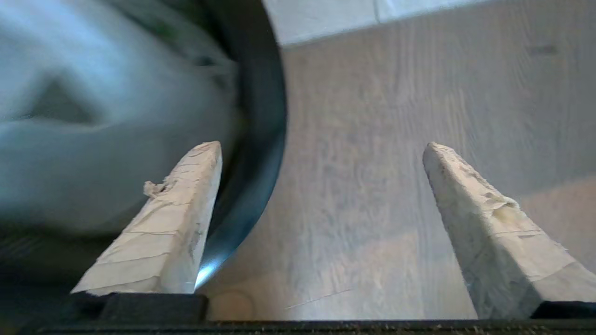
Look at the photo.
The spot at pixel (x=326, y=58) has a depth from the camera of 0.46 meters.
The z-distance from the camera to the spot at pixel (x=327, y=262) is 0.53 meters.
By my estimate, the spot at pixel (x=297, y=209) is 0.50 meters from the camera.
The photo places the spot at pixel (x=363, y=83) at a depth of 0.48 meters.
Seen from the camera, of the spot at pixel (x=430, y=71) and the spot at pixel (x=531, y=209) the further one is the spot at pixel (x=531, y=209).
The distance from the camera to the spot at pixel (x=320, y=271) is 0.53 meters.
